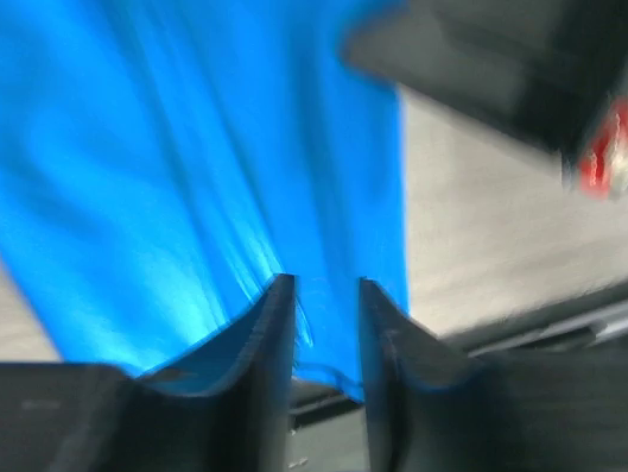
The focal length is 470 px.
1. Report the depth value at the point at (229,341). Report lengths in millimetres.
93 mm
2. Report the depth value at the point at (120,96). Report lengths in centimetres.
16.4 cm
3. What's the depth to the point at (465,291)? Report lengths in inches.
10.3 in
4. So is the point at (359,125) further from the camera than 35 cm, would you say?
No
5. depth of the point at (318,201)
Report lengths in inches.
8.1 in
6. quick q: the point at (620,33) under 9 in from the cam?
Yes
